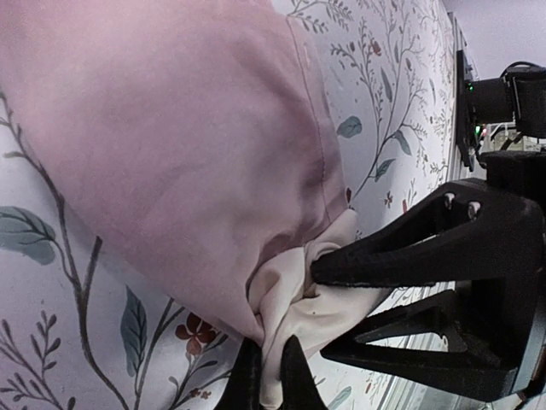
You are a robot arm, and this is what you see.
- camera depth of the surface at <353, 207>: 14.3 cm
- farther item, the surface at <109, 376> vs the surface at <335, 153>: The surface at <335, 153>
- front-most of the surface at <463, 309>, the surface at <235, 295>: The surface at <235, 295>
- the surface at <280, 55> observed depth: 9.7 cm
